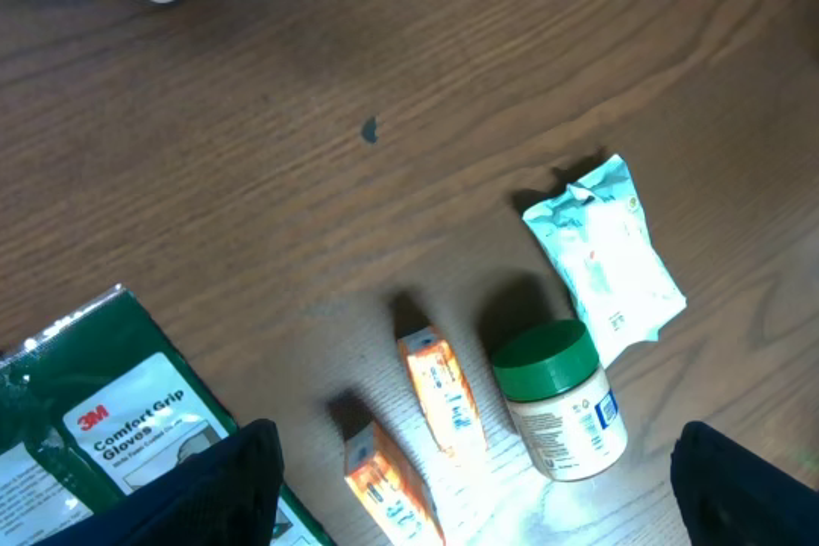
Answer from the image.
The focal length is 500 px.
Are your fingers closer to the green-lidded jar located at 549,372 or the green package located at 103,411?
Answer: The green-lidded jar
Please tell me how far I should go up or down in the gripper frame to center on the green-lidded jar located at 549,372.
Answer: 10.6 cm down
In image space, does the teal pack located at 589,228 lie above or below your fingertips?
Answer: Above
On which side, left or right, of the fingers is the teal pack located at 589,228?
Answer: Right
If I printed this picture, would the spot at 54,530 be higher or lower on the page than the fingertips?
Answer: Lower
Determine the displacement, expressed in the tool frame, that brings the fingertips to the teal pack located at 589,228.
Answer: 7.7 cm right, 4.5 cm down, 23.7 cm forward
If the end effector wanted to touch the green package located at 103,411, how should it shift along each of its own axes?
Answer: 20.8 cm left, 11.9 cm down, 14.2 cm forward
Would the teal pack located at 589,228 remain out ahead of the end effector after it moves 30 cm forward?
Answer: No
